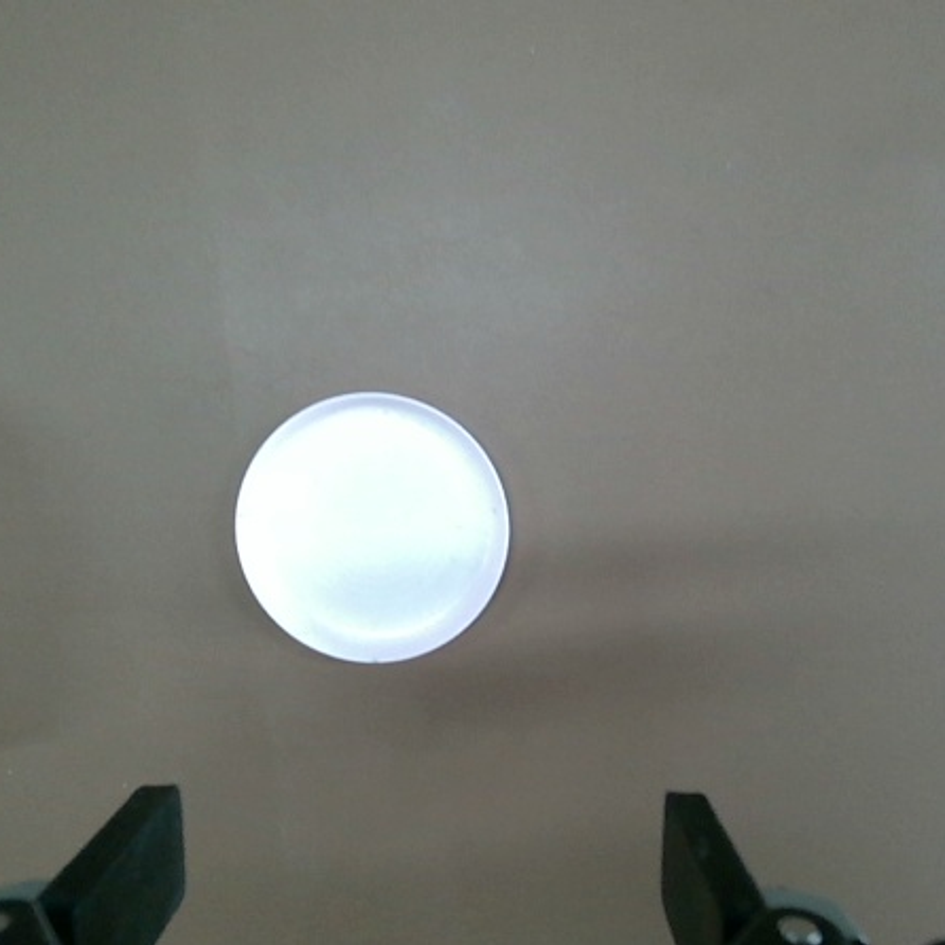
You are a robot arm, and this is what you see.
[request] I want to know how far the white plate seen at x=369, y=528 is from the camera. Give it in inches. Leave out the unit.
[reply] 22.5
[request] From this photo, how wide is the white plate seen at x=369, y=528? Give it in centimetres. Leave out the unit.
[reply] 18.6
